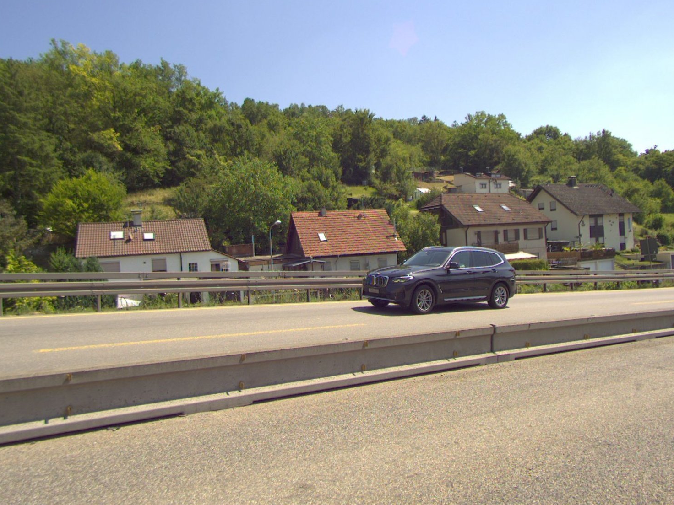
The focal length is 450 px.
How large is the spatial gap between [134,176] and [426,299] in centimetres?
6552

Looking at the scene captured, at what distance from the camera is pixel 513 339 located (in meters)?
6.81

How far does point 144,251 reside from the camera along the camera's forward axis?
124 feet

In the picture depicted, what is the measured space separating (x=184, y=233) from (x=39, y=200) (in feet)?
60.5

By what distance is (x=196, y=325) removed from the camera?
27.3 ft

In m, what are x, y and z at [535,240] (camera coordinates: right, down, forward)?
(22.92, -1.36, 53.74)

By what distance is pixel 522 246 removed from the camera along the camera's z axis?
52.8 metres

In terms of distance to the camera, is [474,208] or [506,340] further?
[474,208]

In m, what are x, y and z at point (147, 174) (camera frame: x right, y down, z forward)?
(-30.57, -12.04, 70.94)

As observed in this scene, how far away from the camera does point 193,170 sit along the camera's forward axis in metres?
64.4

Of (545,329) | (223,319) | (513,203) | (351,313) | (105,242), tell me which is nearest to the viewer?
(545,329)

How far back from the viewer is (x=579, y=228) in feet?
219

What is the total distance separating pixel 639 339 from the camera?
813 centimetres

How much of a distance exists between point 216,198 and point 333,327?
46229 mm

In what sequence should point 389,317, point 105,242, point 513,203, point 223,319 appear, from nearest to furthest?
1. point 223,319
2. point 389,317
3. point 105,242
4. point 513,203

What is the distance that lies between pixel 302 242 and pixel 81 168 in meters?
33.8

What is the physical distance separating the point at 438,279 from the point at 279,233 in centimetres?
4079

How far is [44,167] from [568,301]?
5162 cm

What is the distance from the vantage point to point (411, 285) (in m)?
11.7

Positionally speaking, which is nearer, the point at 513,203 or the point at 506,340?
the point at 506,340

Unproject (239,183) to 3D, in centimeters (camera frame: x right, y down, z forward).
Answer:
(-1131, -762, 5117)

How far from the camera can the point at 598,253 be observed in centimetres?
5681

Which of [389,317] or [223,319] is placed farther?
[389,317]
